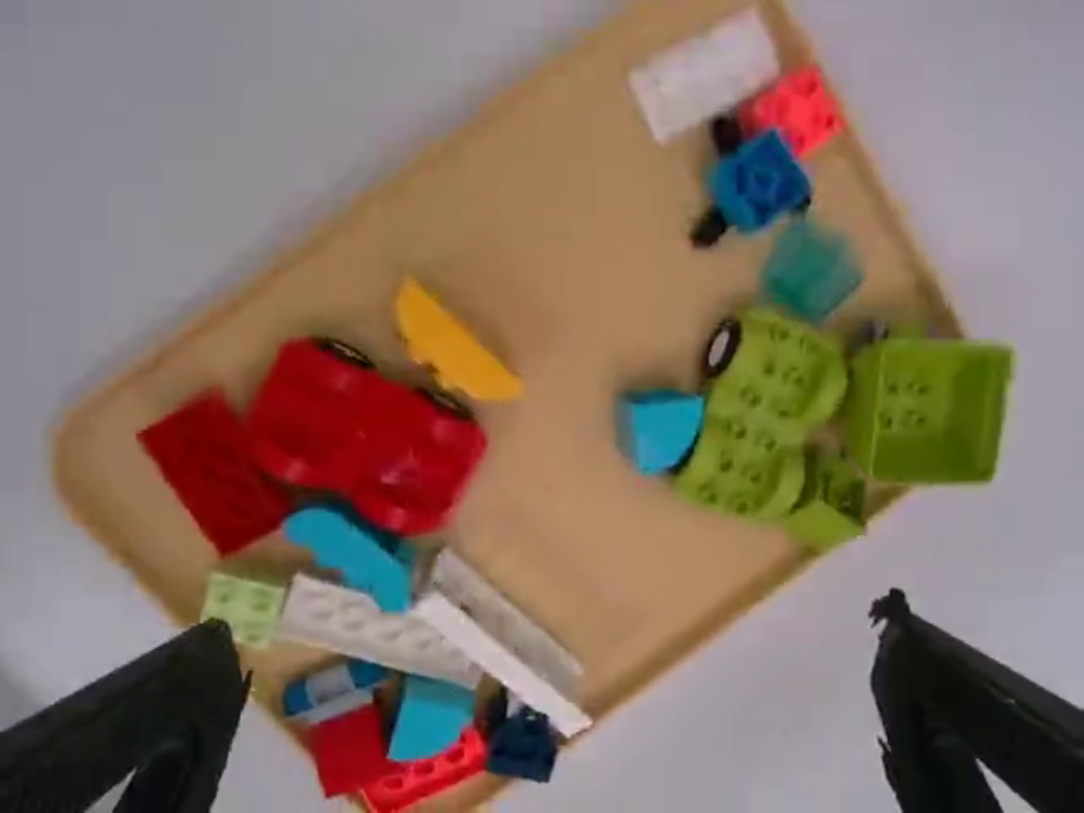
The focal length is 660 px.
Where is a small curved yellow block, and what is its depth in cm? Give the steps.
Position in the image: (453, 342)
Edges: (394, 296), (500, 402)
Apparent size = √((500 − 394)² + (402 − 296)²) = 150 px
Actual size ≈ 6.0 cm
Distance = focal length × actual size / apparent size = 660 × 6.0 / 150 = 26.4 cm
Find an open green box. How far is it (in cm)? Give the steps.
Position in the image: (927, 410)
Edges: (844, 405), (1005, 416)
Apparent size = √((1005 − 844)² + (416 − 405)²) = 161 px
Actual size ≈ 7.1 cm
Distance = focal length × actual size / apparent size = 660 × 7.1 / 161 = 29.1 cm
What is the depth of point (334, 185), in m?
0.28
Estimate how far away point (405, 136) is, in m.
0.28
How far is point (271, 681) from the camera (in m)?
0.31
